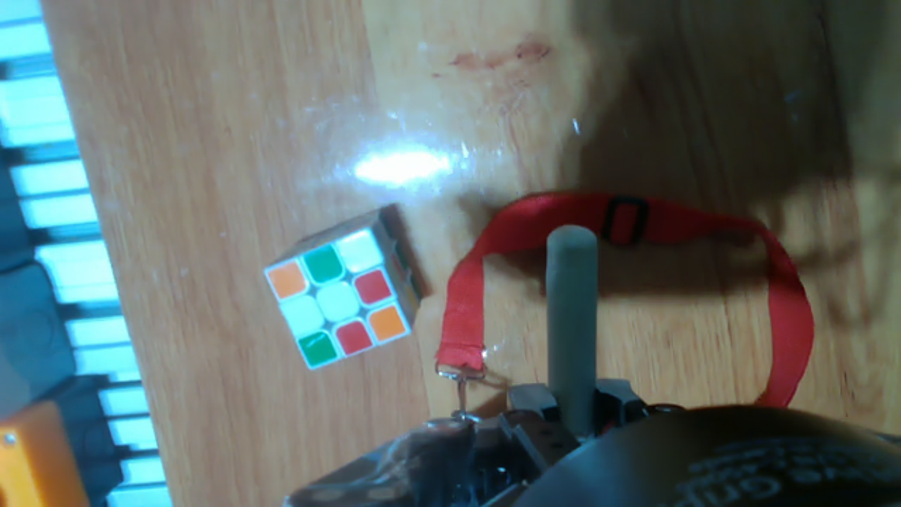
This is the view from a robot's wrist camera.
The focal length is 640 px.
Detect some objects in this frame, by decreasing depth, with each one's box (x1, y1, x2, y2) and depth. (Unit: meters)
- white slatted plastic rack: [0, 0, 172, 507], 0.352 m
- red strap: [436, 193, 814, 407], 0.333 m
- orange plastic part: [0, 401, 89, 507], 0.329 m
- rubik's cube: [265, 210, 421, 369], 0.299 m

